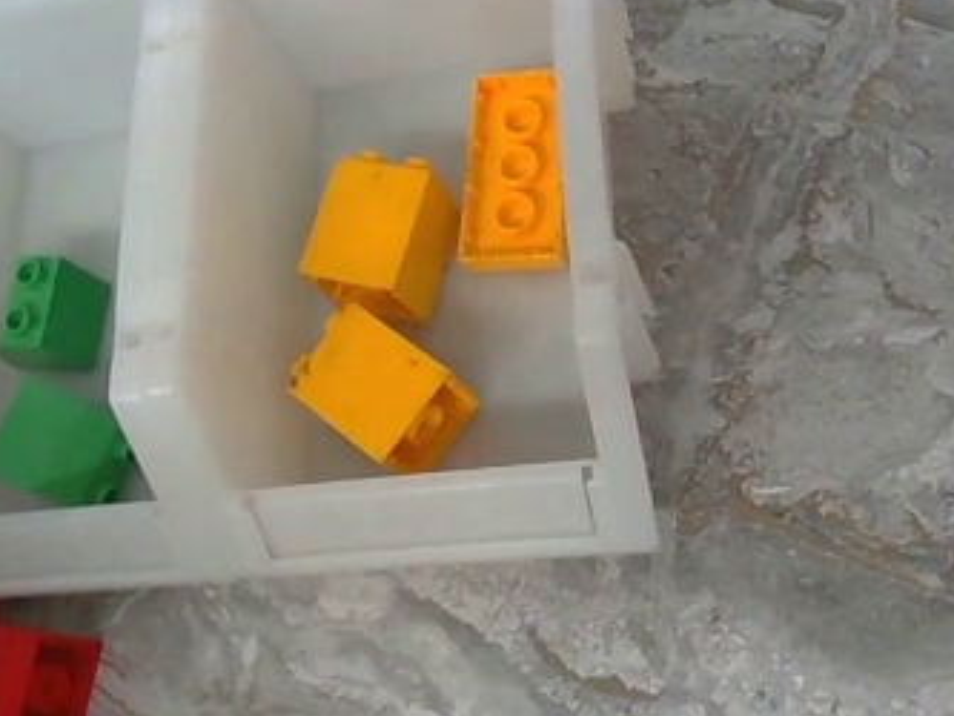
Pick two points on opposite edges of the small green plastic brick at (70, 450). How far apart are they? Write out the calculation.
Real span ≈ 4.1 cm
Endpoints: (0, 422), (125, 472)
Apparent span = √((125 − 0)² + (472 − 422)²) = 135 px
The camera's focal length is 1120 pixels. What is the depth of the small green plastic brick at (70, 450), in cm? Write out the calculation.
Distance = focal length × real span / apparent span = 1120 × 4.1 / 135 = 34.0 cm
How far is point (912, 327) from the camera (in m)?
0.31
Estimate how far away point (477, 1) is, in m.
0.34
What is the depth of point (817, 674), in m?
0.29
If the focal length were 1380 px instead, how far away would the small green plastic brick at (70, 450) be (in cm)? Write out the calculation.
Distance = focal length × real span / apparent span = 1380 × 4.1 / 135 = 41.9 cm
